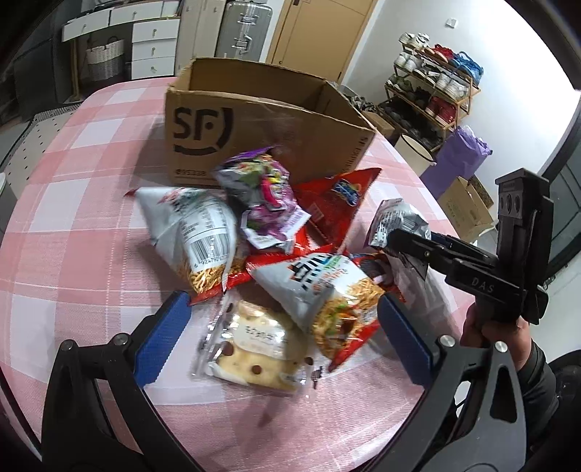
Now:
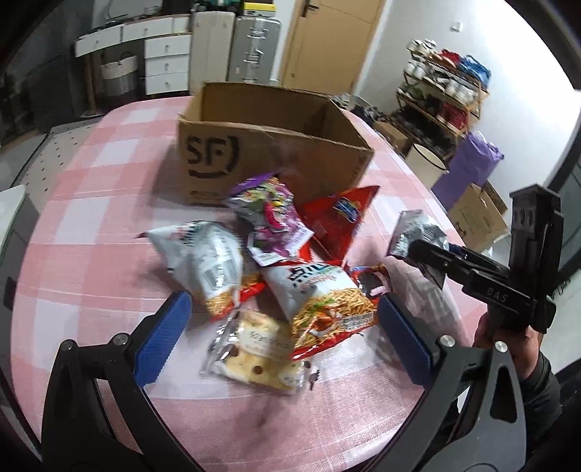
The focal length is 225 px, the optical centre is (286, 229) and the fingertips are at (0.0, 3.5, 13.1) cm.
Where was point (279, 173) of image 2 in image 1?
[273, 149]
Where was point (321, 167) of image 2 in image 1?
[319, 146]
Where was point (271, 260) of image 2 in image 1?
[267, 243]
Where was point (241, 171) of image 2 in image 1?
[231, 148]
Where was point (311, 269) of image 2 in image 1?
[315, 263]
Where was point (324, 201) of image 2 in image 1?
[321, 183]
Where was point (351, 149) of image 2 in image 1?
[353, 128]
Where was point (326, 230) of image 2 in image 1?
[323, 213]
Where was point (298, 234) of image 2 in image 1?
[294, 216]
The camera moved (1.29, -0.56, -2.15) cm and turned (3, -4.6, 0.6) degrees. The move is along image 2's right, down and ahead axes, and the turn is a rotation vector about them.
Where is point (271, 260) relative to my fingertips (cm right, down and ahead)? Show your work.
In image 1: (267, 243)
Lens distortion: small
With the camera's turn undone = (267, 243) rotated by (-3, 4.6, -0.6) degrees = (285, 255)
Shift in x = 285 − 271 = 14 px
Pixels from centre = 285 − 286 = -1 px
Depth = (focal length × move right − pixels from centre × move ahead) ÷ shift = (225 × 1.29 − (-1) × (-2.15)) ÷ 14 = (290.25 − 2.15) ÷ 14 = 288.1 ÷ 14 = 20.6 cm
Right of the camera = (x − centre x) × depth ÷ focal length = (271 − 286) × 20.6 ÷ 225 = -1.4 cm
Down from the camera = (y − centre y) × depth ÷ focal length = (260 − 229) × 20.6 ÷ 225 = 2.8 cm
From the fingertips = (right, down, depth) − fingertips = (-1.4, 2.8, 20.6) − (0.0, 3.5, 13.1) = (-1.4, -0.7, 7.5) cm
Between the fingers? no
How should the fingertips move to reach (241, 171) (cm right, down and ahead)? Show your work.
In image 1: (231, 148)
Lens distortion: too large to triangulate
Estimated depth ≈ 23.3 cm
Right of the camera ≈ -4.8 cm
Down from the camera ≈ -6.3 cm
From the fingertips = (right, down, depth) − fingertips = (-4.8, -6.3, 23.3) − (0.0, 3.5, 13.1) = (-4.8, -9.8, 10.2) cm
Between the fingers? no
